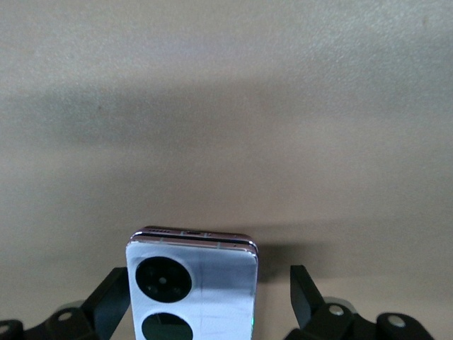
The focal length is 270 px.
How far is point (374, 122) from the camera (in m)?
0.129
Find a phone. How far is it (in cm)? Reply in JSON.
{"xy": [192, 278], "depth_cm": 14.8}
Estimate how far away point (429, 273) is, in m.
0.153
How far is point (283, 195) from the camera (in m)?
0.146
